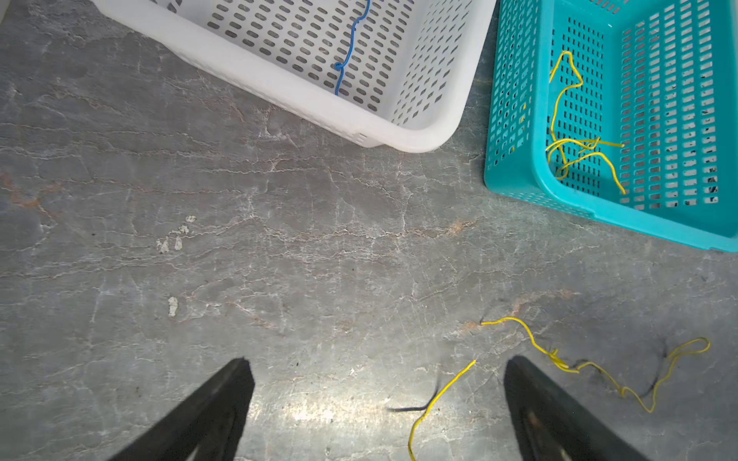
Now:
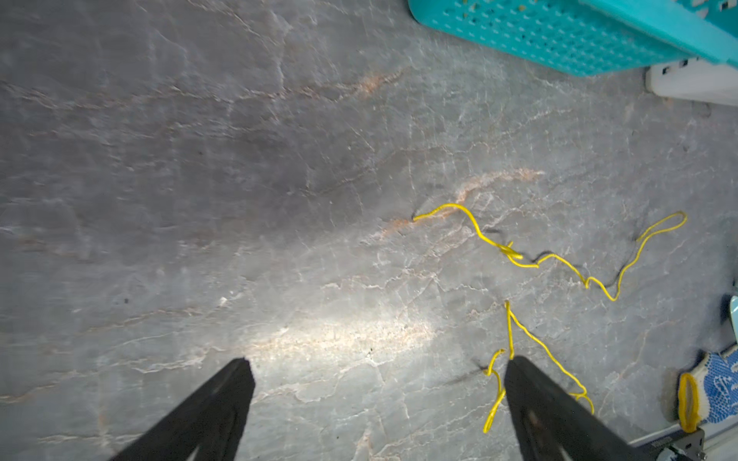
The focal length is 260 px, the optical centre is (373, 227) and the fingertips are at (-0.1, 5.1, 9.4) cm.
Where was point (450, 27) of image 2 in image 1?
[513, 194]
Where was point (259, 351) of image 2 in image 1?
[369, 414]
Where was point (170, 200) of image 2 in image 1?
[332, 298]
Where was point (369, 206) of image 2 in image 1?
[451, 311]
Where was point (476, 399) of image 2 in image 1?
out of view
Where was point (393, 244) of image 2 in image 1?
[466, 341]
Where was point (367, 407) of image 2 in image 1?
out of view
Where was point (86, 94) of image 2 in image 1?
[301, 233]
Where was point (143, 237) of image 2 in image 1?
[314, 322]
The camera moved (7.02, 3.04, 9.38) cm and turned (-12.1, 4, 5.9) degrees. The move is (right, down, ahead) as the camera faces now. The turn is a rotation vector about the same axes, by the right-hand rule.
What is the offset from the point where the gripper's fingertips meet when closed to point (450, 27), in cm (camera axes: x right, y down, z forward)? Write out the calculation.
In image 1: (513, 194)
Lens distortion: small, but non-square pixels can throw off triangulation
Depth by eye ≈ 19.2 cm
Right of the camera ≈ 5.7 cm
Down from the camera ≈ -13.8 cm
From the fingertips = (right, down, depth) - fingertips = (5.7, -13.8, 19.2) - (-0.1, 5.1, 9.4) = (5.8, -18.9, 9.8) cm
Between the fingers? no
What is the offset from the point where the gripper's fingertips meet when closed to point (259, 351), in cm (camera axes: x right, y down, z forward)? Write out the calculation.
In image 1: (369, 414)
Lens distortion: small
Without the rotation = (369, 414) rotated by (12.1, -4, -5.9) degrees = (367, 341)
Shift in x = 367 - 259 = 108 px
Pixels from centre = 367 - 373 = -6 px
Depth = (focal length * move right - pixels from centre * move ahead) / shift = (260 * 7.02 - (-6) * 9.38) / 108 = (1825.2 - (-56.28)) / 108 = 1881.48 / 108 = 17.4 cm
Right of the camera ≈ -7.7 cm
Down from the camera ≈ 7.9 cm
From the fingertips = (right, down, depth) - fingertips = (-7.7, 7.9, 17.4) - (-0.1, 5.1, 9.4) = (-7.6, 2.8, 8.0) cm
Between the fingers? no
